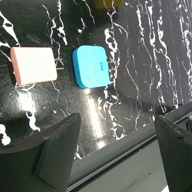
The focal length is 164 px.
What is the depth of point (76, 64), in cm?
24.0
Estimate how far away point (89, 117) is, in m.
0.264
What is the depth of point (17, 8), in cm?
20.2
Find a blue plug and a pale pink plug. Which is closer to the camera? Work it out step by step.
Blue plug: at (91, 72), depth ≈ 25.0 cm
Pale pink plug: at (33, 65), depth ≈ 19.0 cm
Depths: 19.0 < 25.0
Closer to the camera: pale pink plug
